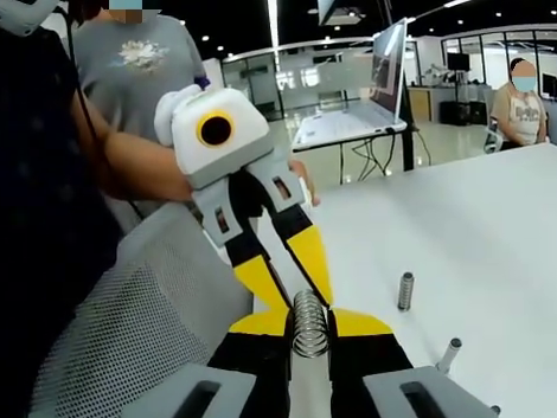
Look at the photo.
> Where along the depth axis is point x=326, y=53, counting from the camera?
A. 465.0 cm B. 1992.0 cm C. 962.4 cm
A
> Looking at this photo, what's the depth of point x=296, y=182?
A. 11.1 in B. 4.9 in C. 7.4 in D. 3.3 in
C
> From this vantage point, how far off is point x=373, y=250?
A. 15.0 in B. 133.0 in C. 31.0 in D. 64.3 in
A
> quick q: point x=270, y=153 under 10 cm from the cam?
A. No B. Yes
A
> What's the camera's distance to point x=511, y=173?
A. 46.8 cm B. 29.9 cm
A
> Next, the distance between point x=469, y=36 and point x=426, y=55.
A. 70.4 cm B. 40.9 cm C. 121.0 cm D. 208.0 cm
C
